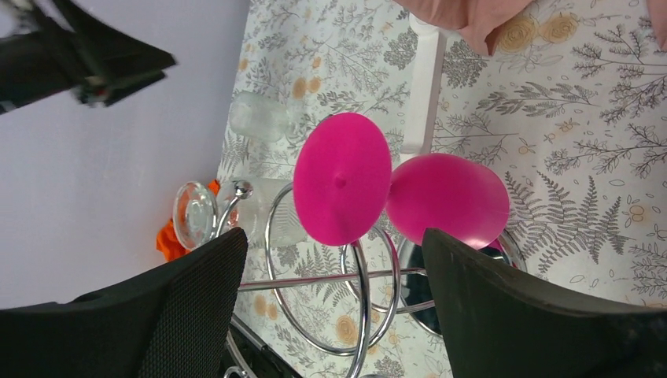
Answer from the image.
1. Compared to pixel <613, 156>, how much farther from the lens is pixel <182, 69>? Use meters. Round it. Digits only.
0.44
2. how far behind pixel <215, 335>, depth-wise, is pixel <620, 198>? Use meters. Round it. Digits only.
0.18
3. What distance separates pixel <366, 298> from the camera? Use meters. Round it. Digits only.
0.17
